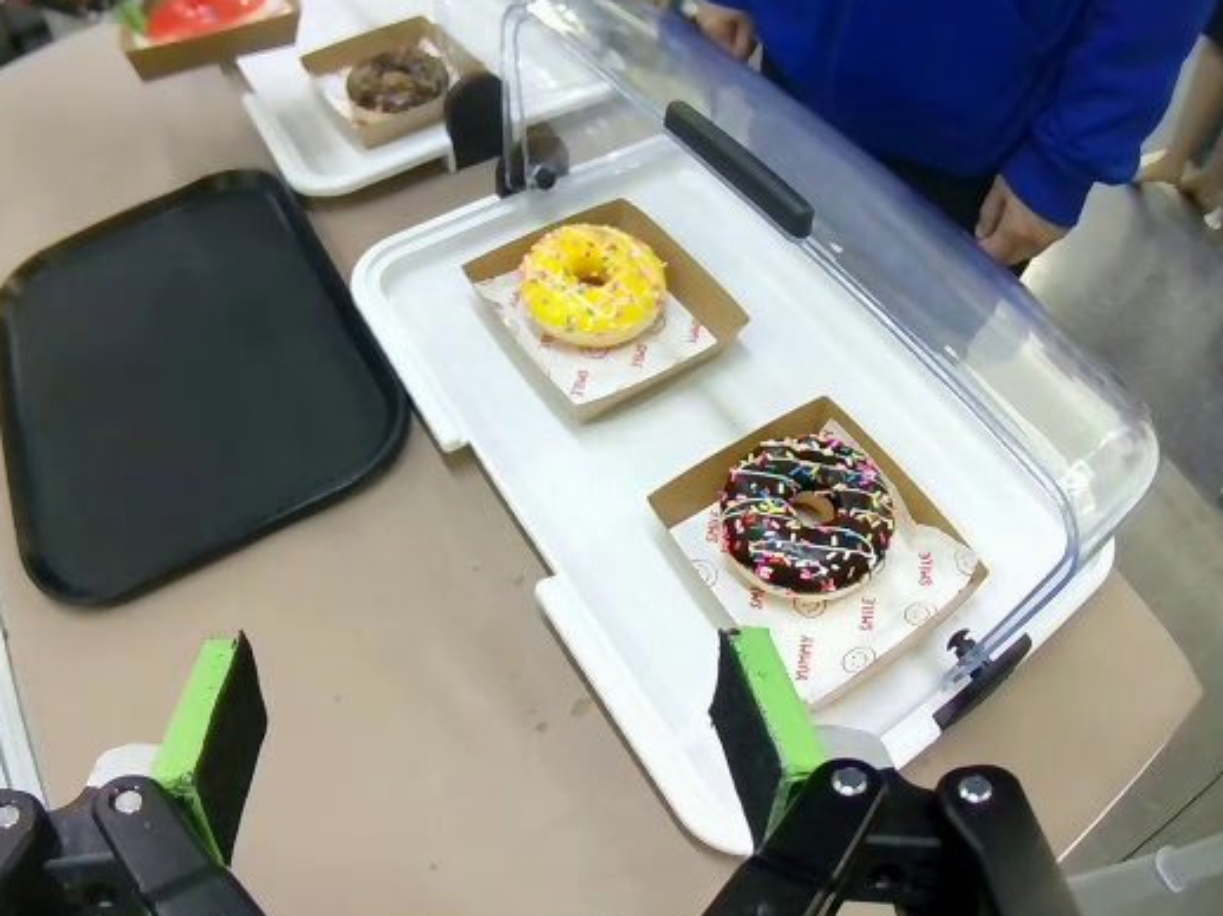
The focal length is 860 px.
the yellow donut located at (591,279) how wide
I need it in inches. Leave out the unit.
3.6
